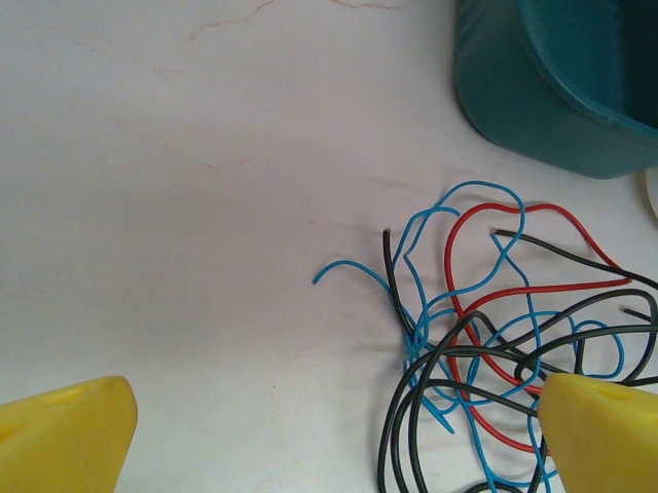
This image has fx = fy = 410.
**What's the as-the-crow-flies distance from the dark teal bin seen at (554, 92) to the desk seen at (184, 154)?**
16.7 centimeters

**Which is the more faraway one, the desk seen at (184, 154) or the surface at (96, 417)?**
the desk seen at (184, 154)

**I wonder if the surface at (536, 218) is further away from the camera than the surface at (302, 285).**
yep

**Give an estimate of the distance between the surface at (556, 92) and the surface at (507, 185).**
6.9 centimeters

